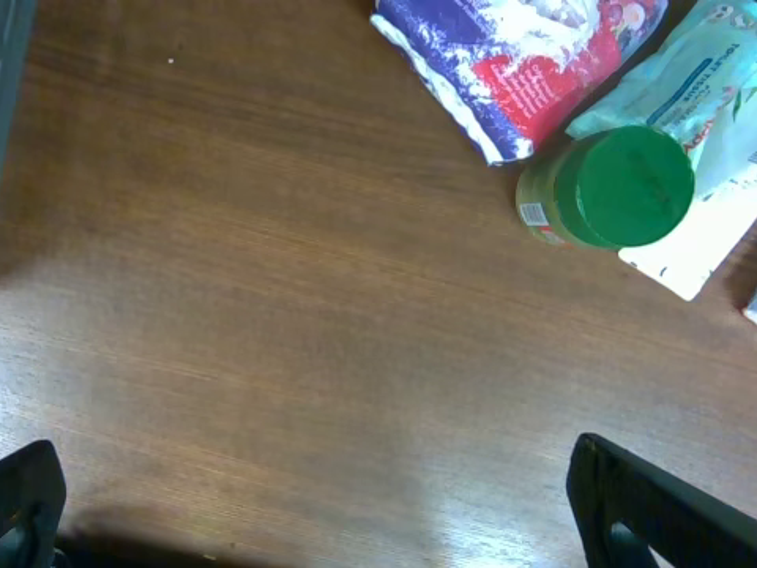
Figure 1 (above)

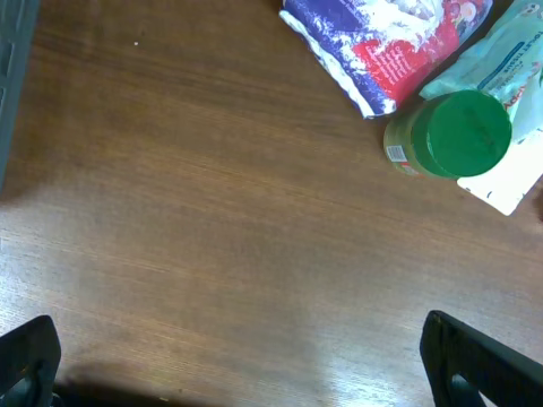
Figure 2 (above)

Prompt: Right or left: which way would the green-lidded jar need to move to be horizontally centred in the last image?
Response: left

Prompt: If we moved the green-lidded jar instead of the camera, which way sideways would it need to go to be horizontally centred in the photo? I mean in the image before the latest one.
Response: left

